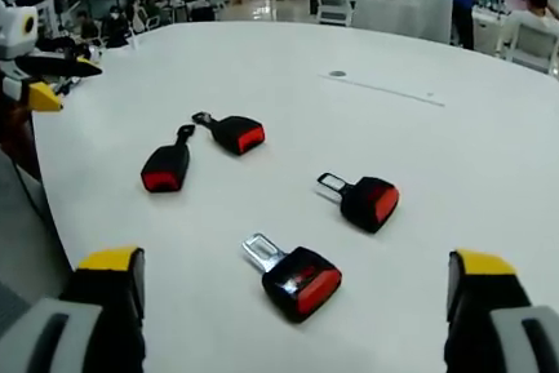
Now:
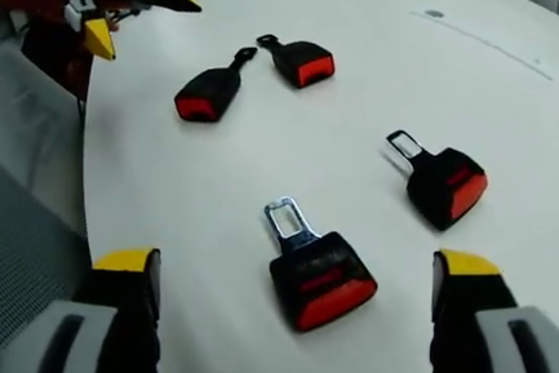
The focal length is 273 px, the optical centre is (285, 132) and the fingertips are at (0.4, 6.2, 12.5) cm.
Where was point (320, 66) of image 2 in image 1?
[254, 135]
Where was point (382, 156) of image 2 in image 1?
[316, 193]
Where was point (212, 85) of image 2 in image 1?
[169, 160]
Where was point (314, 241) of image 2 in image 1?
[287, 256]
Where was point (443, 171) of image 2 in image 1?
[364, 193]
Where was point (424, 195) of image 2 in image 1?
[354, 213]
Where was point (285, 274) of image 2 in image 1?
[274, 283]
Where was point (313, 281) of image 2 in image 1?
[297, 278]
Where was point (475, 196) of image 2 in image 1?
[392, 205]
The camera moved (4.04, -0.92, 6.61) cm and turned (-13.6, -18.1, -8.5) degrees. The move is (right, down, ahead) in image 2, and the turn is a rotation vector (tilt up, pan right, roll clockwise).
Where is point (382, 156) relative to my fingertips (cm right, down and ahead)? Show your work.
In image 1: (316, 193)
Lens distortion: too large to triangulate
Depth ≈ 21.2 cm
Right of the camera ≈ 7.9 cm
Down from the camera ≈ 2.0 cm
From the fingertips = (right, down, depth) - fingertips = (7.9, 2.0, 21.2) - (0.4, 6.2, 12.5) = (7.5, -4.2, 8.7) cm
If I closed now, would that point be between the fingertips? no
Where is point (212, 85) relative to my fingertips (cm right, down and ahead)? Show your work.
In image 1: (169, 160)
Lens distortion: too large to triangulate
Depth ≈ 26.9 cm
Right of the camera ≈ -7.5 cm
Down from the camera ≈ -4.8 cm
From the fingertips = (right, down, depth) - fingertips = (-7.5, -4.8, 26.9) - (0.4, 6.2, 12.5) = (-7.9, -11.0, 14.4) cm
If I closed now, would that point be between the fingertips? no
